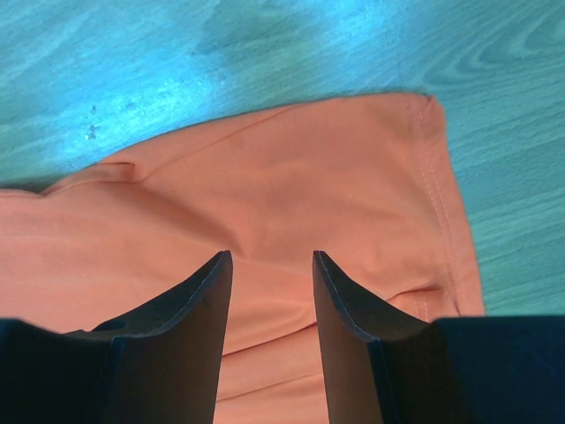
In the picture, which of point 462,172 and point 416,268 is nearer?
point 462,172

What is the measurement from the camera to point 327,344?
10.2cm

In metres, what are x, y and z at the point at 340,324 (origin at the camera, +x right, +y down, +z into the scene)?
(0.013, 0.025, 0.079)

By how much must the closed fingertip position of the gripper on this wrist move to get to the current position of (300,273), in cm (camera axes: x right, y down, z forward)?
(1.6, 2.0, 8.1)

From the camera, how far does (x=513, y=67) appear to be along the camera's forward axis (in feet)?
0.582

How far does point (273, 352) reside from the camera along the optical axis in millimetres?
262

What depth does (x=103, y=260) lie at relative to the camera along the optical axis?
0.229 meters

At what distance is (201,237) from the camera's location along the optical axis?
22.0 centimetres

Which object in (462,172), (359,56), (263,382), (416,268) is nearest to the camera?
(359,56)

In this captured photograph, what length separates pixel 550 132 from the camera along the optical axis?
191 mm

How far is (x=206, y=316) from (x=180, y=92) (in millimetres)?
129

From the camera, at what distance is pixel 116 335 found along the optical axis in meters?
0.065

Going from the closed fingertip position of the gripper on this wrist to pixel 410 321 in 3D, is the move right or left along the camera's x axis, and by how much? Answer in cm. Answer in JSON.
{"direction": "right", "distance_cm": 3.3}

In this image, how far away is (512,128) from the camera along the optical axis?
191 millimetres

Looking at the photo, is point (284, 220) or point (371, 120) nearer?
point (371, 120)

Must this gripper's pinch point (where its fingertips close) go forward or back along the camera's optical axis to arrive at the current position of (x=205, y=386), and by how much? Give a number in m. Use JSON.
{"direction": "back", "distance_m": 0.049}

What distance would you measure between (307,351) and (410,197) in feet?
0.454

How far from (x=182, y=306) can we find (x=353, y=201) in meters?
0.141

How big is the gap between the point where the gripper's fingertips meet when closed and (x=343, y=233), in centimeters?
8.1

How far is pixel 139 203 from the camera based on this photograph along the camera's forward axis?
21.0 centimetres

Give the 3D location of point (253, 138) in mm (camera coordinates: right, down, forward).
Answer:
(-17, -42, 193)

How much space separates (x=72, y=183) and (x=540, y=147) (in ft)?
0.897

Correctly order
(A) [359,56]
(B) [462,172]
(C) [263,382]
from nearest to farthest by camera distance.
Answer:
(A) [359,56], (B) [462,172], (C) [263,382]

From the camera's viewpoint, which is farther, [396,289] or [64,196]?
[396,289]

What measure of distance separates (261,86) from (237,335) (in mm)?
174

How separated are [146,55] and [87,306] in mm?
178

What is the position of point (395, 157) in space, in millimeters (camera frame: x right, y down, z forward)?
(63, -32, 198)
